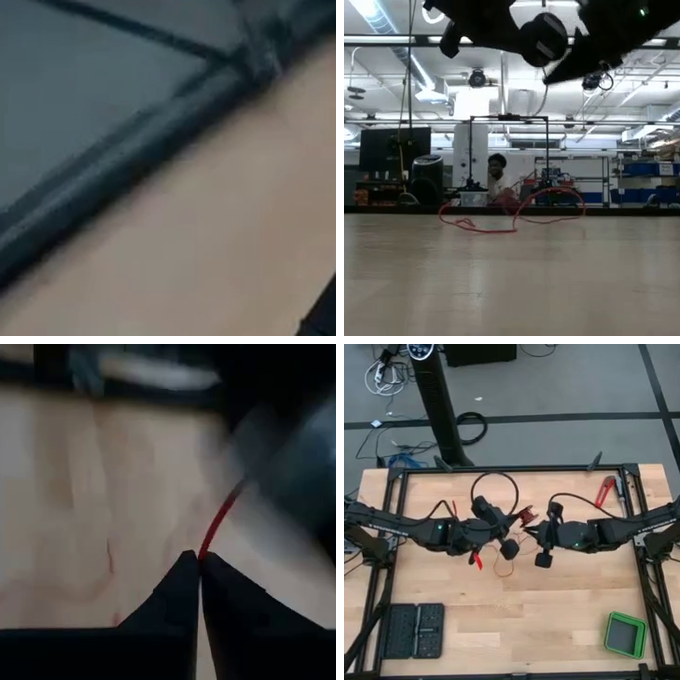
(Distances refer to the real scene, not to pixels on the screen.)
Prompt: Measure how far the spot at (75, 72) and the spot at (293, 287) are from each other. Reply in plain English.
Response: Around 1.99 m.

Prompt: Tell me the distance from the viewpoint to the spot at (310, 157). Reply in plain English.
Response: It's roughly 0.52 m from the lens.

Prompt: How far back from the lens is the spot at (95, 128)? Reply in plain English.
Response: 2.06 m, roughly.

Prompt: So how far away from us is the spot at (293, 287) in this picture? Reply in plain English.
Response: It's roughly 0.42 m from the lens.

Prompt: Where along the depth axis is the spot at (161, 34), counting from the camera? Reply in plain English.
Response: I'd estimate 2.43 m.

